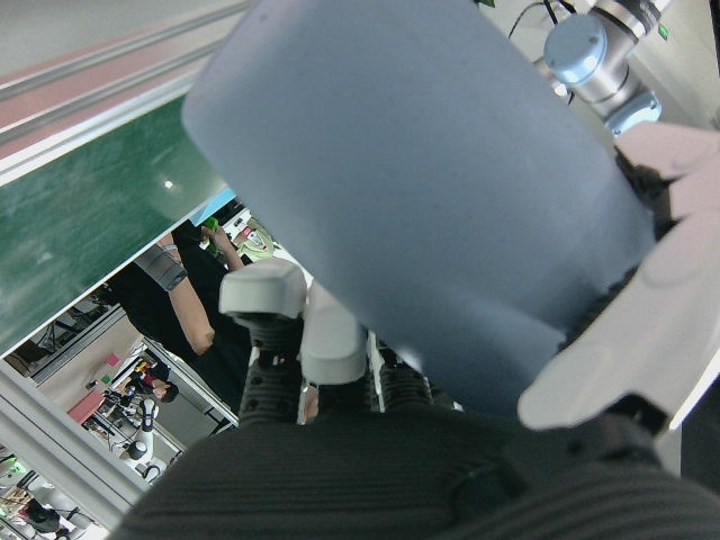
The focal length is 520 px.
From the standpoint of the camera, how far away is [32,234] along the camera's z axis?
0.334 metres

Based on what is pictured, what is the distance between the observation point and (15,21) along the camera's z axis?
0.445 metres

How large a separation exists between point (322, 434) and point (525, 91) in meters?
0.074

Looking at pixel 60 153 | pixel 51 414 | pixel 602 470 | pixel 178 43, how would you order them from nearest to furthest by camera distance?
pixel 602 470, pixel 60 153, pixel 178 43, pixel 51 414

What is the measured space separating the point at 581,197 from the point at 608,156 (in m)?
0.012

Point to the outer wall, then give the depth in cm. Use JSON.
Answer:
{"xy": [429, 215], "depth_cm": 9.0}

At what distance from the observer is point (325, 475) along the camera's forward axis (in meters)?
0.091

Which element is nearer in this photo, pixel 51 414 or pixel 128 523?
pixel 128 523

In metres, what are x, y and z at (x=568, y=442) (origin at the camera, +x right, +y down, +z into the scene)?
(0.032, 0.026, 0.082)

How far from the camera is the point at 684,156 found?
9.8 centimetres

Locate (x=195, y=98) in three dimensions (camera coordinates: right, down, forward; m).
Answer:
(-0.027, -0.029, 0.086)

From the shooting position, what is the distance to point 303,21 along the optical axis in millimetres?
76

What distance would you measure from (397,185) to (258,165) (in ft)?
0.075

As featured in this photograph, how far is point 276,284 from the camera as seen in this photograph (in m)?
0.124

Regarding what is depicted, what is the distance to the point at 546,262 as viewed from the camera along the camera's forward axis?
0.308 ft

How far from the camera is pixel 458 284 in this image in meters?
0.092

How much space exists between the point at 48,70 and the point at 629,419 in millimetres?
293

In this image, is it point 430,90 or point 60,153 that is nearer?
point 430,90
